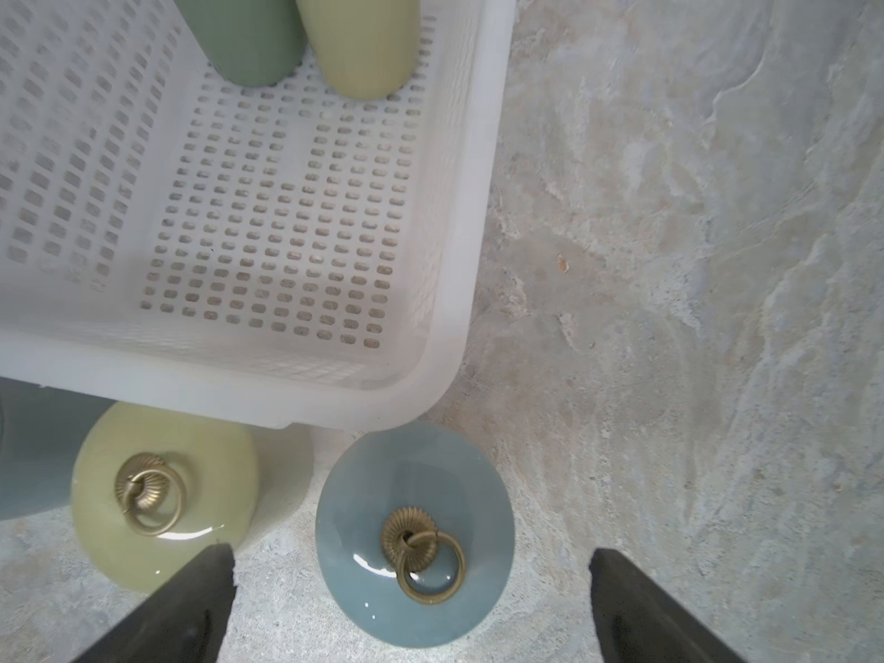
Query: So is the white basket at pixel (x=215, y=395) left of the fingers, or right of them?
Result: left
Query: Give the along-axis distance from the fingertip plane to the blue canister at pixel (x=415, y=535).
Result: 0.031 m
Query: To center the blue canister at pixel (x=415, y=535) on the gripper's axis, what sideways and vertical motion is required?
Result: 0.001 m right, 0.030 m down
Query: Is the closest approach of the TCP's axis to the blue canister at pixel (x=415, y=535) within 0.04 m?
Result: yep
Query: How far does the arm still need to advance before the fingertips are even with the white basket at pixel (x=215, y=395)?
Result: 0.058 m
